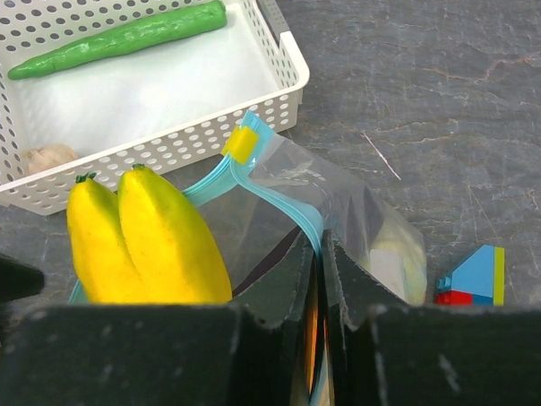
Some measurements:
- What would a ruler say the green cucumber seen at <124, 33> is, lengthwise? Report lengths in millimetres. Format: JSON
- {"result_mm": 235}
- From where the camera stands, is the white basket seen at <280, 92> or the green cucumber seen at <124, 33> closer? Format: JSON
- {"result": "white basket"}
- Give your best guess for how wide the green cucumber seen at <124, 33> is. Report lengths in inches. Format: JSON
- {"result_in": 1.2}
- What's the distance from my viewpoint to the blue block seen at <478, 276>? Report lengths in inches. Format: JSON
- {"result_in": 13.7}
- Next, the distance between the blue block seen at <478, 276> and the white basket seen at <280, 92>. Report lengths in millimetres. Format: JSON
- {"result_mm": 243}
